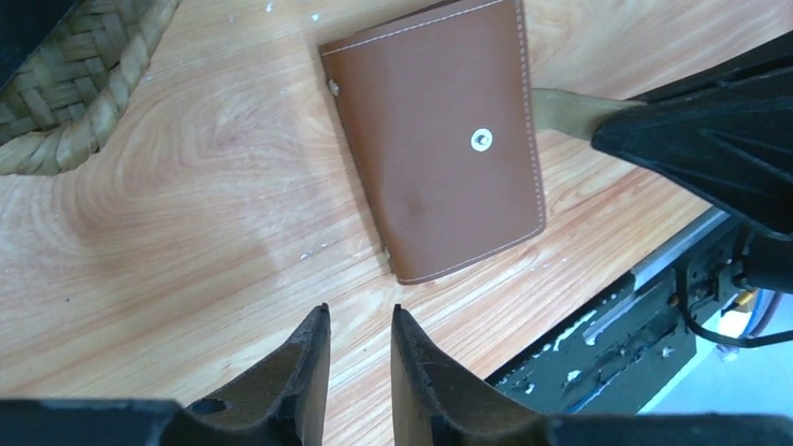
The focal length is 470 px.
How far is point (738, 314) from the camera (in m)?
0.414
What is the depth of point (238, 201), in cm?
17.4
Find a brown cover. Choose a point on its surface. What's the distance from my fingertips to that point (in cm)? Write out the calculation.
Where the fingertips would meet: at (360, 317), depth ≈ 14.9 cm
Brown cover: at (428, 72), depth ≈ 18.0 cm
Ahead = object depth - fingertip depth = 18.0 - 14.9 = 3.1 cm
Right of the fingertips ≈ 2.6 cm
Down from the fingertips ≈ -9.1 cm
Distance = √(ahead² + right² + down²) = √(3.1² + 2.6² + (-9.1)²) = 10.0 cm
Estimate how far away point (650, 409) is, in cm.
38.1
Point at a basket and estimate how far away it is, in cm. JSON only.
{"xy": [23, 142], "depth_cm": 8.7}
